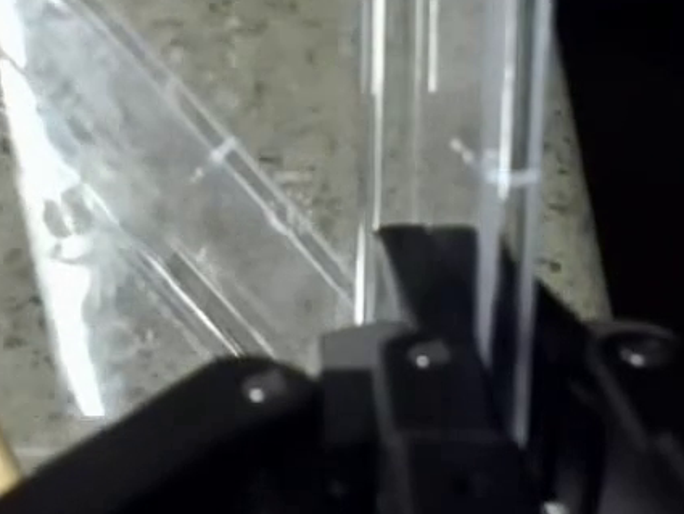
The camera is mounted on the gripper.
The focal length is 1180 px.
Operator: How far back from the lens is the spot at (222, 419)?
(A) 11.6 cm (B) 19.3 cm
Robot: A
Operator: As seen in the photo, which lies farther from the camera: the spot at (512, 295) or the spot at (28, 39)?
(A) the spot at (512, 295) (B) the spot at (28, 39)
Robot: B
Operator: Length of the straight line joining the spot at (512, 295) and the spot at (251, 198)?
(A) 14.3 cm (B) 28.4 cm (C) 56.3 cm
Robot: A
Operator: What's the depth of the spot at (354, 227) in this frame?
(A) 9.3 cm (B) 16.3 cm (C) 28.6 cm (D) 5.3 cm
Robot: C
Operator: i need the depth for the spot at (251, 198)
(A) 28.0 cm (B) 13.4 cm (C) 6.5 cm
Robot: A
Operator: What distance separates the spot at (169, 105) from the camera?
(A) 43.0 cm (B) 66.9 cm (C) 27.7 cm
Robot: C
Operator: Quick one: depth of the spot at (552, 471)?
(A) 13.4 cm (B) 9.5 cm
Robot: A
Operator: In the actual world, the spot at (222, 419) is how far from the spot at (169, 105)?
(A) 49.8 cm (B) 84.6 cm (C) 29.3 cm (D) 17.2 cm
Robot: D
